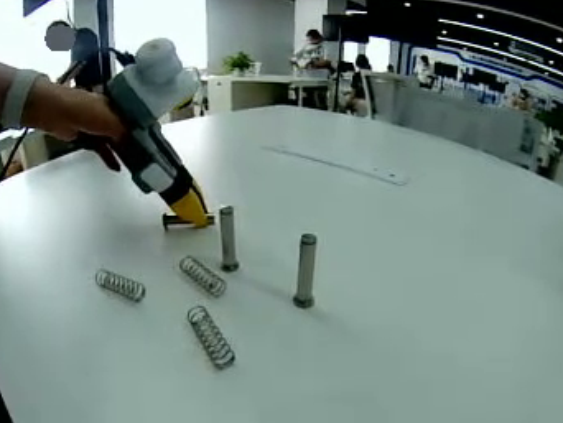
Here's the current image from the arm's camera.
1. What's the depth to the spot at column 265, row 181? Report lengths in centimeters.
52.6 centimeters
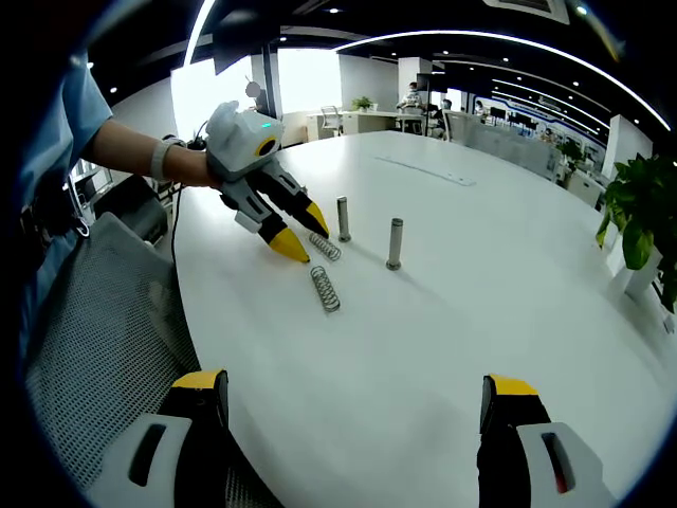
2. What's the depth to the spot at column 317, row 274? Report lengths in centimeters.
23.2 centimeters
